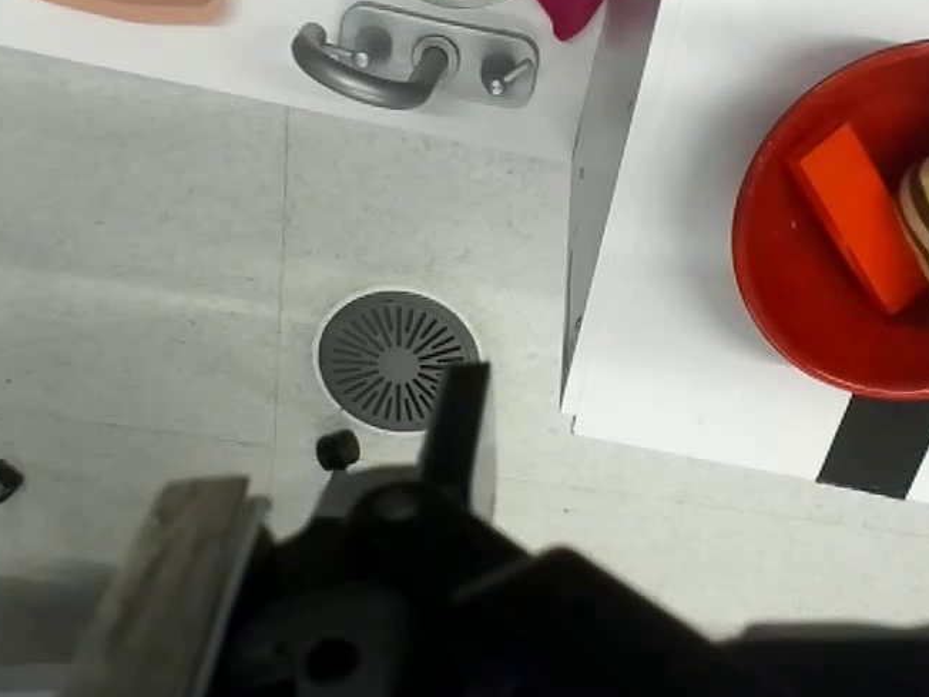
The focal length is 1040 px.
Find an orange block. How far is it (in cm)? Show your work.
Pixel: (859, 217)
Endpoints: (830, 241), (894, 203)
Span in the image = √((894 − 830)² + (241 − 203)²) = 74 px
Physical span ≈ 3.3 cm
Distance from the camera = focal length × physical span / span in the image = 1040 × 3.3 / 74 = 46.4 cm
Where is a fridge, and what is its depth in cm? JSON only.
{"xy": [667, 308], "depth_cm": 50.8}
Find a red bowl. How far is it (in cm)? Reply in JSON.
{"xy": [802, 294], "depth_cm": 48.8}
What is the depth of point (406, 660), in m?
0.116
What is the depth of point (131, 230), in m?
1.417
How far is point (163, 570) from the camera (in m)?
0.104
